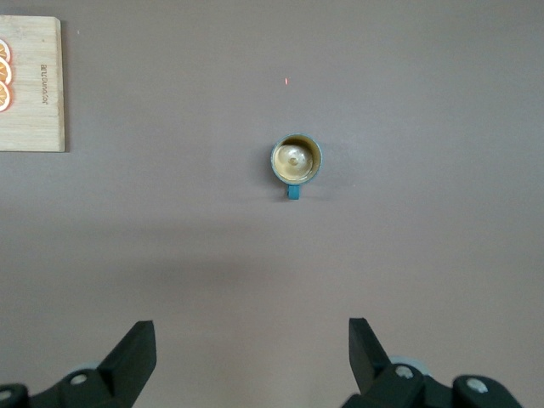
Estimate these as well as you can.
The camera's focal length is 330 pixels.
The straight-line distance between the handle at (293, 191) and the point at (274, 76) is 217 millimeters.
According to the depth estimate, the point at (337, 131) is 614 millimeters from the camera.
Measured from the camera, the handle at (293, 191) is 595 millimeters away.
